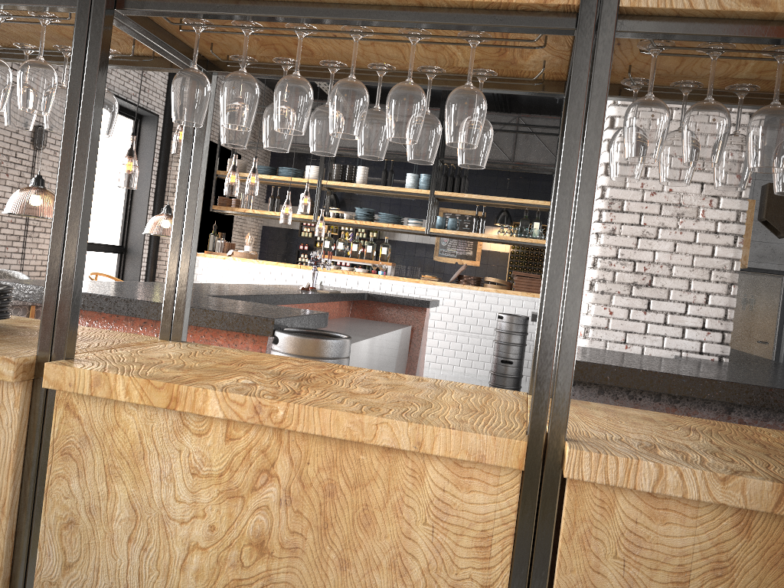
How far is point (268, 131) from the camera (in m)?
1.993
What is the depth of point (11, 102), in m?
2.171
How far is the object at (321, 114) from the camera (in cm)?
201.4
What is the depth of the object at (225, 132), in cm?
207.1
